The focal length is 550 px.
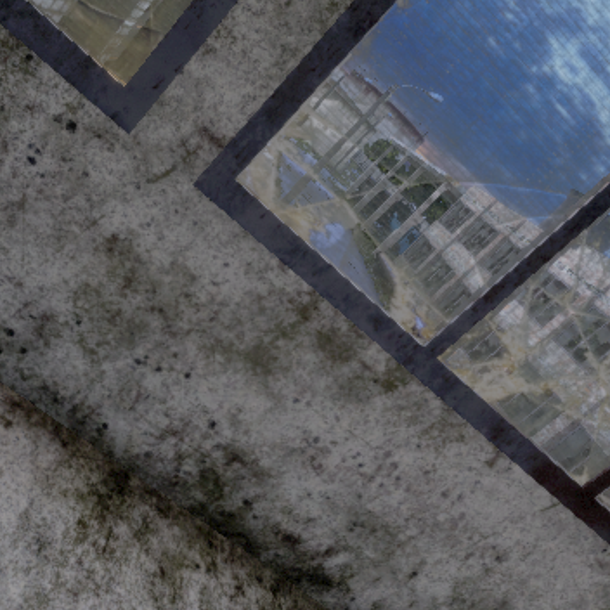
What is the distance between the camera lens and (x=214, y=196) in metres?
1.36

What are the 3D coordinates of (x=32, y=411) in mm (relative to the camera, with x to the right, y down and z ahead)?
(-773, 294, 1564)

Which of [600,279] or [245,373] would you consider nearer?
[245,373]

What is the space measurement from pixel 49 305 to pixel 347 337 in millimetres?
807

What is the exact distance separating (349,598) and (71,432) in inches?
41.9

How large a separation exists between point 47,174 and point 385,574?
1.60 metres

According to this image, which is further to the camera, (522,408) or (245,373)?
(522,408)

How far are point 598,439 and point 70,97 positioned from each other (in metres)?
21.7

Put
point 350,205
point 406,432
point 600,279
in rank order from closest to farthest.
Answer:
point 406,432 < point 600,279 < point 350,205

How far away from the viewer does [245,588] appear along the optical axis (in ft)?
5.68

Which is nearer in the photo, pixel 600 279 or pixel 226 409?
pixel 226 409

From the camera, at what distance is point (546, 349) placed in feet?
79.2

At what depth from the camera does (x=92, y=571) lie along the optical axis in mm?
1381

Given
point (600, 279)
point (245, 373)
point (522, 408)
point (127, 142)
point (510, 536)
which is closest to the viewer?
point (127, 142)

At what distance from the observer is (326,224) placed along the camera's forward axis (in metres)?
38.9

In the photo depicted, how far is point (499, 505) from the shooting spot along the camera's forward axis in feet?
5.91

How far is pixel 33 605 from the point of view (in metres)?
1.22

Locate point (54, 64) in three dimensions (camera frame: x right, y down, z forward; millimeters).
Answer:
(-578, -556, 1205)

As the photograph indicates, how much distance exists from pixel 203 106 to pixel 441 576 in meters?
1.64

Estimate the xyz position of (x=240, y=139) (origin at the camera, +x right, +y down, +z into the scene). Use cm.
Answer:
(-16, -40, 130)

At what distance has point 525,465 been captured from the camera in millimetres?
1741

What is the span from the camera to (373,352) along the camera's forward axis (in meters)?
1.56

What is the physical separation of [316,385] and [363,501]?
439 mm
